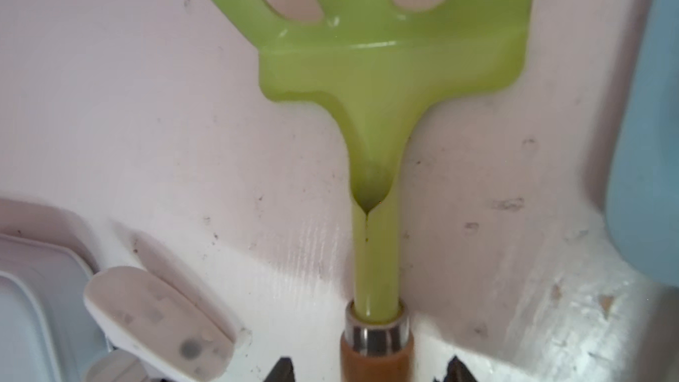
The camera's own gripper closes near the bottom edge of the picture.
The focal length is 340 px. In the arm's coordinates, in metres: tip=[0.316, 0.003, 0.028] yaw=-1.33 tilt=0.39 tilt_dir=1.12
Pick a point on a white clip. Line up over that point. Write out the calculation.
White clip: pixel (173, 353)
Where the gripper would land: (366, 379)
Gap right in the picture: about -0.075 m
Gap up in the picture: about -0.010 m (measured parallel to the ground, though from here the point appears above the landing spot)
Picture right, in the arm's axes = (cos(yaw), sin(yaw)) = (cos(-1.33), sin(-1.33)) = (0.238, -0.971)
Picture up, in the arm's axes = (-sin(yaw), cos(yaw)) = (0.971, 0.238)
Move = gap right * picture right + gap up * picture up = -0.075 * (0.238, -0.971) + (-0.010) * (0.971, 0.238) = (-0.028, 0.070) m
Target = tip + move = (0.316, 0.003) + (-0.028, 0.070) = (0.288, 0.073) m
Distance to move = sqrt((-0.028)^2 + 0.070^2) = 0.075 m
Lined up already (within 0.02 m)? 0.075 >= 0.02, so no
